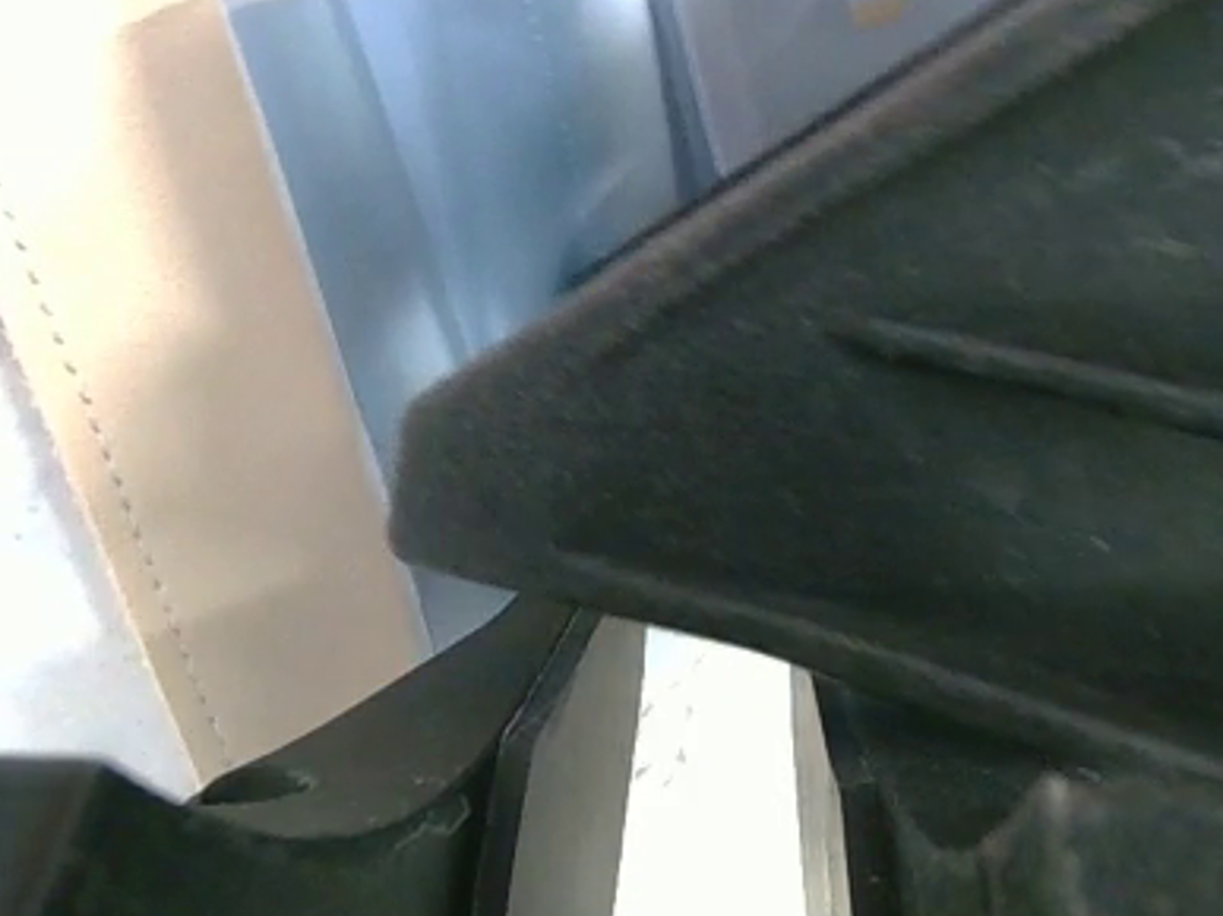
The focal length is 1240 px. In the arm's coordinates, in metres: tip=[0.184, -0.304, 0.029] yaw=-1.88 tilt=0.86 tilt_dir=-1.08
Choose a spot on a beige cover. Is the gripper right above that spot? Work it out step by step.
Beige cover: pixel (71, 83)
Going straight down, the gripper lands at: (621, 527)
Gap right in the image ≈ -0.057 m
Gap up in the image ≈ 0.059 m
Image right, in the arm's axes = (cos(yaw), sin(yaw)) = (cos(-1.88), sin(-1.88)) = (-0.304, -0.953)
Image up, in the arm's axes = (-sin(yaw), cos(yaw)) = (0.953, -0.304)
Move = gap right × image right + gap up × image up = -0.057 × (-0.304, -0.953) + 0.059 × (0.953, -0.304) = (0.074, 0.036) m
Target = tip + move = (0.184, -0.304) + (0.074, 0.036) = (0.258, -0.268) m
Length of the move = √(0.074² + 0.036²) = 0.082 m
Lined up (within 0.02 m)? 0.082 ≥ 0.02, so no
